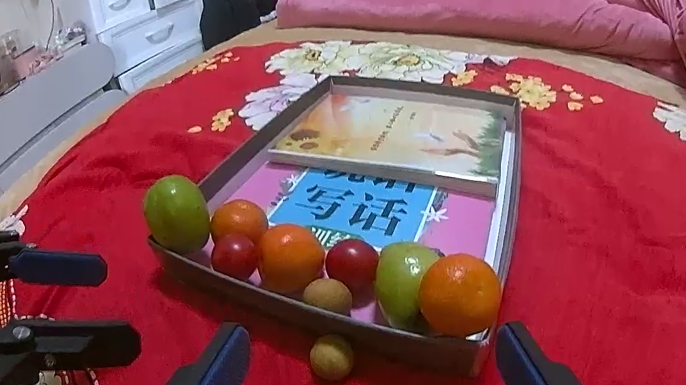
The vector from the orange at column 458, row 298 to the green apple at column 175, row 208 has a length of 0.17 metres.
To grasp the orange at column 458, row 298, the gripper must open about 0.04 metres.
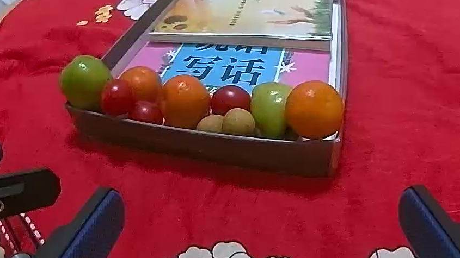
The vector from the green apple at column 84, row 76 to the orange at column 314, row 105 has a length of 0.17 metres.
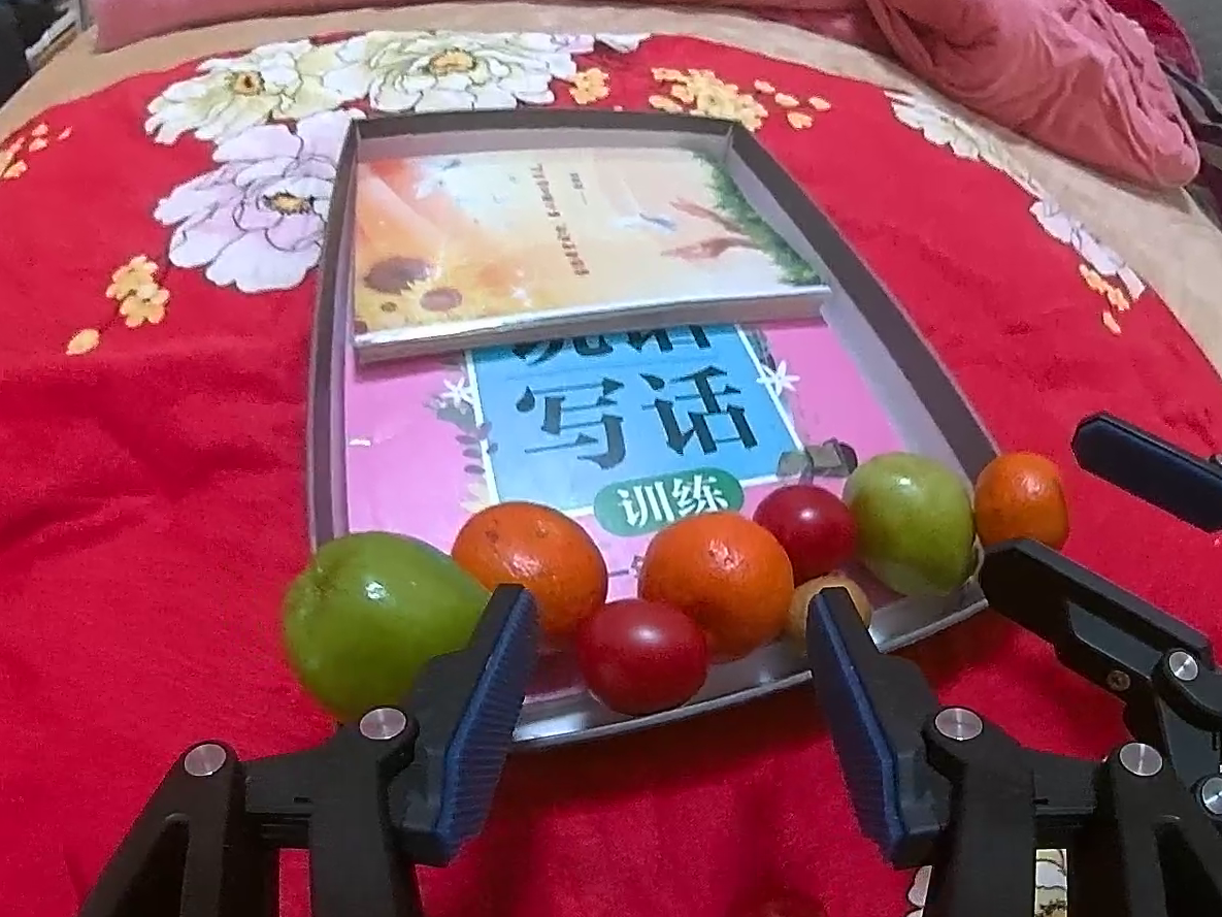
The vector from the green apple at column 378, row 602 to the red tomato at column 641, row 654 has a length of 0.06 metres.
